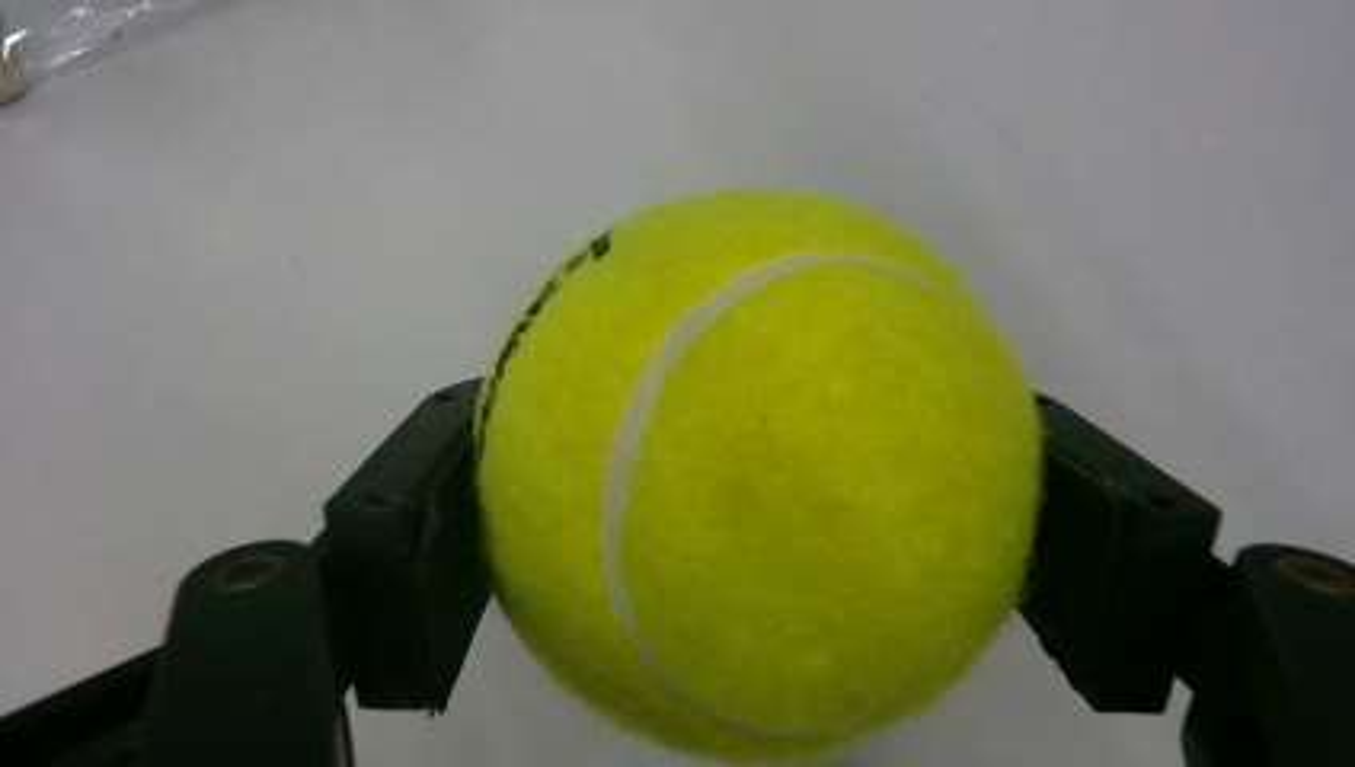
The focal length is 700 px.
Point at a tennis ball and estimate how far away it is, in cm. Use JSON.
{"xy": [758, 426], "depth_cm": 6.0}
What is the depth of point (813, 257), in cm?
6.7
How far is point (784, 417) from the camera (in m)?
0.060
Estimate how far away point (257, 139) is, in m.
0.172
